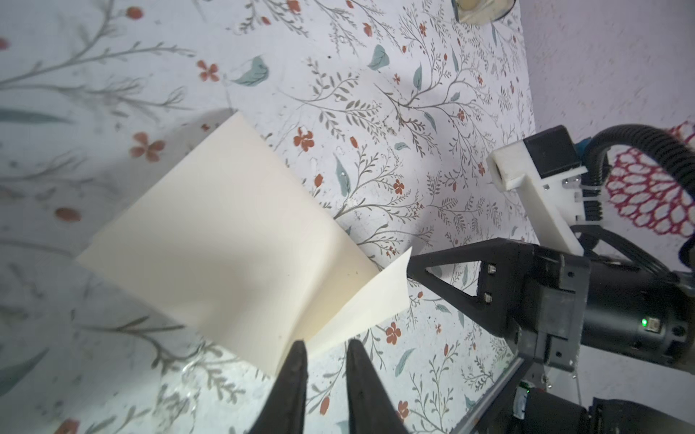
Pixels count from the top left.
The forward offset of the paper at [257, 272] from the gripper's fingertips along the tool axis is 1.9in.
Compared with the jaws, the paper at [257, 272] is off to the left.
